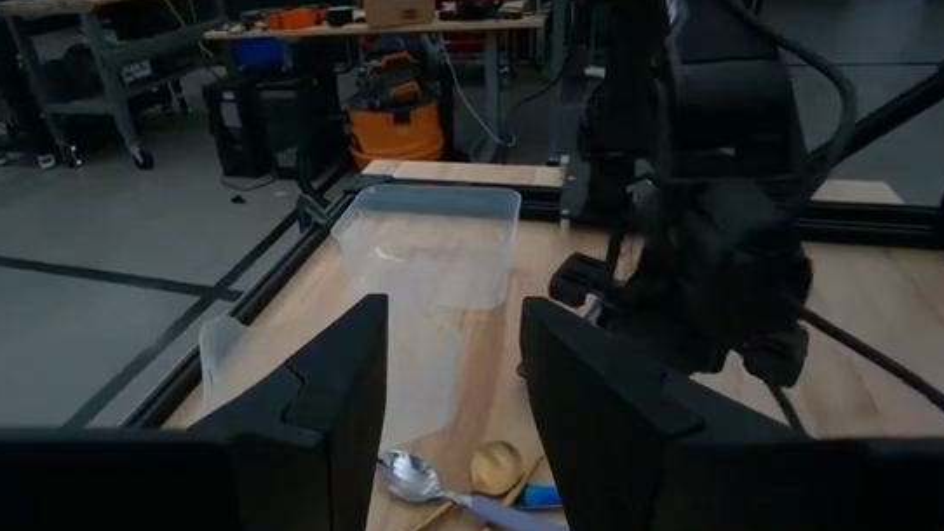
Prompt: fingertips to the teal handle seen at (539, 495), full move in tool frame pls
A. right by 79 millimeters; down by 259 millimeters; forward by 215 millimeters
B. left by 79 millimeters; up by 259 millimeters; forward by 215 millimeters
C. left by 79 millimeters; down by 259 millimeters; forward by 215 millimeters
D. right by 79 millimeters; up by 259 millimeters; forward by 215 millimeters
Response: A

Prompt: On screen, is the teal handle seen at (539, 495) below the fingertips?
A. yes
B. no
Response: A

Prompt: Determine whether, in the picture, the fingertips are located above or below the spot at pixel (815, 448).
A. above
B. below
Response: A

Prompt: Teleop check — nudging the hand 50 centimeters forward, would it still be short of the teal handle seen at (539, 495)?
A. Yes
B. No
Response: B

